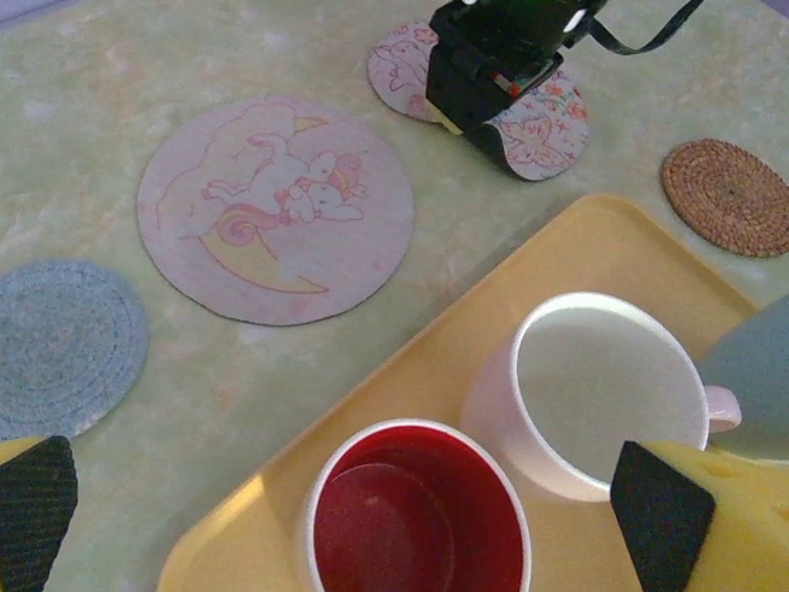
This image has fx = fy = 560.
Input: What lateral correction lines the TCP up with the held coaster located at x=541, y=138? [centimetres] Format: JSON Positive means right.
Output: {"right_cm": 15.0}
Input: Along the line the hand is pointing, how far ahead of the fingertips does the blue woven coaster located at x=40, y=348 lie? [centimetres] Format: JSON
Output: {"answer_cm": 16.2}
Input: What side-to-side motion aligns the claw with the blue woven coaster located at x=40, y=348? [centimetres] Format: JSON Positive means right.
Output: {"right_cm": -16.1}
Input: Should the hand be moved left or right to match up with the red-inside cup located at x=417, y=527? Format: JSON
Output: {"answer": "right"}
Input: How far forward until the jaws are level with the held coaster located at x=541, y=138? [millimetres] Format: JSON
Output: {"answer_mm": 351}
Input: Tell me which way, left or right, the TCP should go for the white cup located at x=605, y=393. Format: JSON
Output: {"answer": "right"}
